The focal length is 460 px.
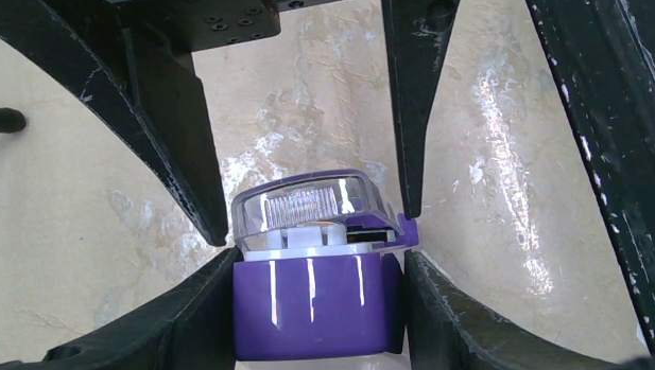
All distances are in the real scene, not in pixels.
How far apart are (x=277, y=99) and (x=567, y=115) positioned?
211 millimetres

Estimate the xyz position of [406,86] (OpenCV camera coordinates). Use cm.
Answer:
(2.3, -2.9, 13.1)

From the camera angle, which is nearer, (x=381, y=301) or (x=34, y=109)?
(x=381, y=301)

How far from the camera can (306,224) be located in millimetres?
118

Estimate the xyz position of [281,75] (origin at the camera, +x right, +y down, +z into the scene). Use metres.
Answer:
(-0.035, -0.084, 0.353)

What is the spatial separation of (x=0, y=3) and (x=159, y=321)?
0.269ft

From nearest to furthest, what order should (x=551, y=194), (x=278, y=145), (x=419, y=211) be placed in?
1. (x=419, y=211)
2. (x=551, y=194)
3. (x=278, y=145)

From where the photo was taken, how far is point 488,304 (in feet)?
0.948

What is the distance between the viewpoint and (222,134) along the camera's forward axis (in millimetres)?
346

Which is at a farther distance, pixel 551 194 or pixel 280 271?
pixel 551 194

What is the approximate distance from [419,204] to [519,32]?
0.241 metres

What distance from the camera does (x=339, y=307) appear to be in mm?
109

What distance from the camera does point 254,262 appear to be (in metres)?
0.115

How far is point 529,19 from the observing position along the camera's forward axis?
0.338 m

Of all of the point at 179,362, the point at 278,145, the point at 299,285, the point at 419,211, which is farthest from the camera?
the point at 278,145

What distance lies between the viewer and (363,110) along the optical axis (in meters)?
0.336

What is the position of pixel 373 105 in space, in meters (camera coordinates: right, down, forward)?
(0.034, -0.059, 0.336)

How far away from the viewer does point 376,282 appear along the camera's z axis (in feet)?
0.367

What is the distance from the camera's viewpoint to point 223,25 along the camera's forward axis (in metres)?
0.169

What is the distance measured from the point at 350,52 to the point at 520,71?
127 millimetres

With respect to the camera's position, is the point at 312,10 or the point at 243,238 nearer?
the point at 243,238

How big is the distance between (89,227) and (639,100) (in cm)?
40.2

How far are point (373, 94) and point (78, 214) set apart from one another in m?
0.235
